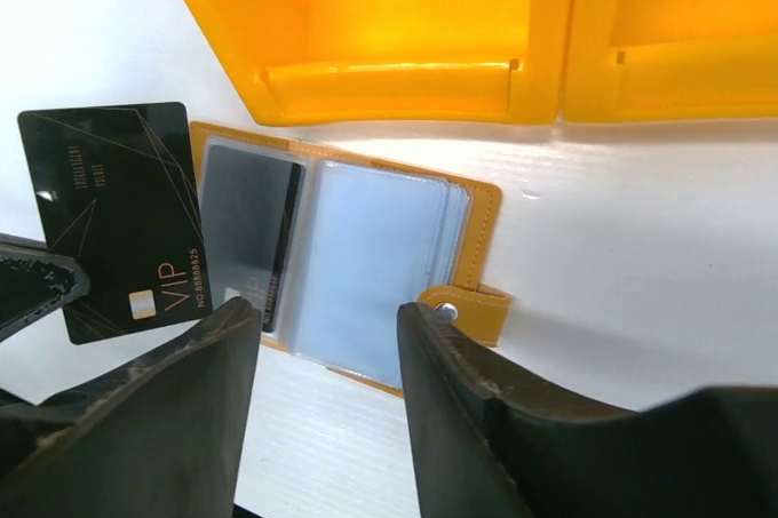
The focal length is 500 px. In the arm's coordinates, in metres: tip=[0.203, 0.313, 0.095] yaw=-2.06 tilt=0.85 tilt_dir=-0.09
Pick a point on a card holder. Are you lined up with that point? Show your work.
Card holder: at (387, 223)
Going straight down, the gripper lands at: (401, 277)
Error right in the image ≈ -0.007 m
Error up in the image ≈ 0.024 m
Image right, in the arm's axes = (cos(yaw), sin(yaw)) = (cos(-2.06), sin(-2.06)) = (-0.470, -0.883)
Image up, in the arm's axes = (-sin(yaw), cos(yaw)) = (0.883, -0.470)
Move = error right * image right + error up * image up = -0.007 * (-0.470, -0.883) + 0.024 * (0.883, -0.470) = (0.024, -0.005) m
Target = tip + move = (0.203, 0.313) + (0.024, -0.005) = (0.227, 0.308) m
Distance to move = sqrt(0.024^2 + (-0.005)^2) = 0.025 m
Lined up (within 0.02 m)? 0.025 >= 0.02, so no
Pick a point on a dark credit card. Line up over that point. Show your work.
Dark credit card: at (108, 152)
Going straight down, the gripper lands at: (401, 277)
Error right in the image ≈ -0.082 m
Error up in the image ≈ 0.050 m
Image right, in the arm's axes = (cos(yaw), sin(yaw)) = (cos(-2.06), sin(-2.06)) = (-0.470, -0.883)
Image up, in the arm's axes = (-sin(yaw), cos(yaw)) = (0.883, -0.470)
Move = error right * image right + error up * image up = -0.082 * (-0.470, -0.883) + 0.050 * (0.883, -0.470) = (0.083, 0.049) m
Target = tip + move = (0.203, 0.313) + (0.083, 0.049) = (0.286, 0.362) m
Distance to move = sqrt(0.083^2 + 0.049^2) = 0.096 m
Lined up already (within 0.02 m)? 0.096 >= 0.02, so no
